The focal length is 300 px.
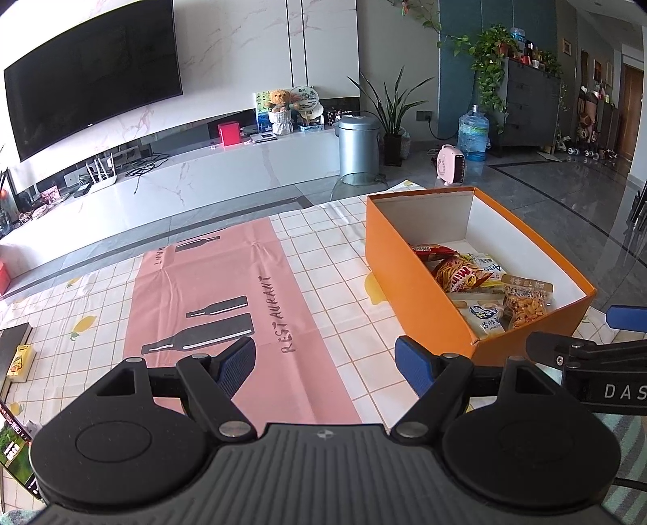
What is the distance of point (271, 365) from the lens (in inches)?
13.96

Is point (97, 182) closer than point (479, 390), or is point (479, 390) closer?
point (479, 390)

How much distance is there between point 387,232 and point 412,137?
2278 millimetres

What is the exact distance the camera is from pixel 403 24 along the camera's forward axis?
5.440 ft

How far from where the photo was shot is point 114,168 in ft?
4.803

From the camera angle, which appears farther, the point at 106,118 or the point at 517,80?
the point at 517,80

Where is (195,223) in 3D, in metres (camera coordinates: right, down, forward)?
(-0.719, -0.255, 1.546)

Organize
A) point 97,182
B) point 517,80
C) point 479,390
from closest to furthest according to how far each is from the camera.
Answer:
point 479,390
point 97,182
point 517,80

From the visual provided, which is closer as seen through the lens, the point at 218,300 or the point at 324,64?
the point at 218,300

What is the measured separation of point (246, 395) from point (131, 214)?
1.671m

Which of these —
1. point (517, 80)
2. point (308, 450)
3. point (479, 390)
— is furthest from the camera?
point (517, 80)

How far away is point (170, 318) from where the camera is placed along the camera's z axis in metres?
0.423

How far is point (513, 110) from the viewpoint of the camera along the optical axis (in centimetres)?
206.5

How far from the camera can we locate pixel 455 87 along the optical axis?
2.106 m

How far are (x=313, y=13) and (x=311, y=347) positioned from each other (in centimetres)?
206.3

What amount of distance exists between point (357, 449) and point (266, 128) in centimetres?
201.9

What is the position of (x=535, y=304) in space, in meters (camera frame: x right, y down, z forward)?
(0.278, 0.046, 0.325)

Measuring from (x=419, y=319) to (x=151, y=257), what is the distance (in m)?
0.533

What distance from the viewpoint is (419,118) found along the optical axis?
221.5 cm

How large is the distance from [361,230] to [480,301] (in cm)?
28.7

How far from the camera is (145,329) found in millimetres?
405

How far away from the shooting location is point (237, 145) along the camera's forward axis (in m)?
1.658

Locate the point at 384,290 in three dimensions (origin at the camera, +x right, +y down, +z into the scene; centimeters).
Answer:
(8.8, 3.1, 43.9)
